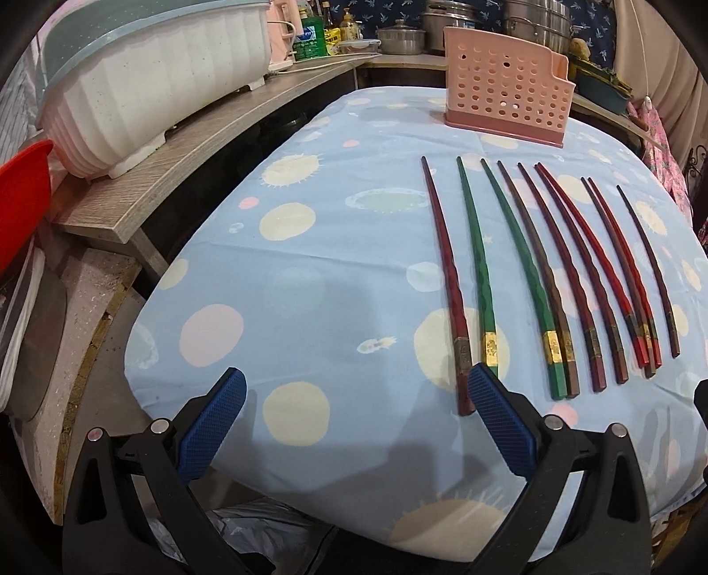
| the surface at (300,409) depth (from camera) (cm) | 12.4 |
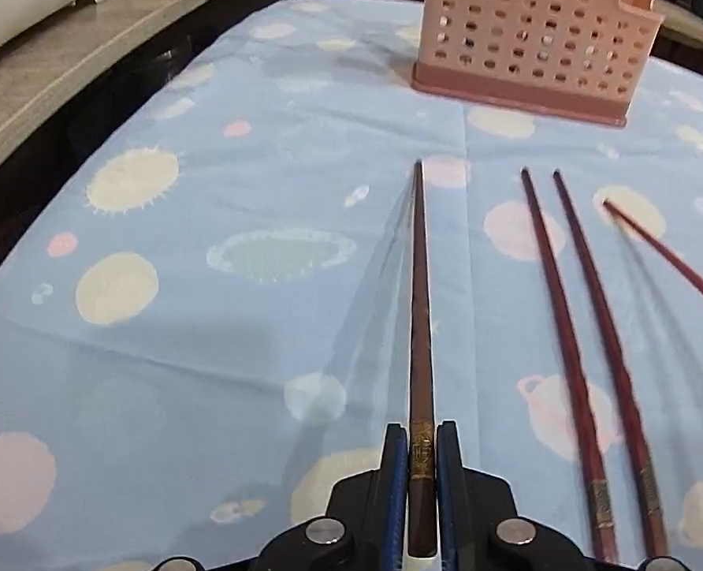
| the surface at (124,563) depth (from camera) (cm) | 14.1 |
